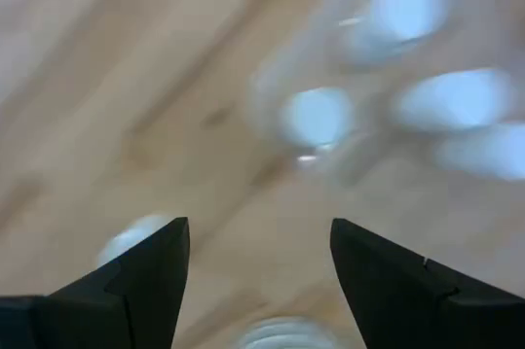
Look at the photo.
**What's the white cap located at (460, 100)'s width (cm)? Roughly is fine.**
Something like 4cm.

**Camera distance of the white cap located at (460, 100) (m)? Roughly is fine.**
The depth is 0.22m.

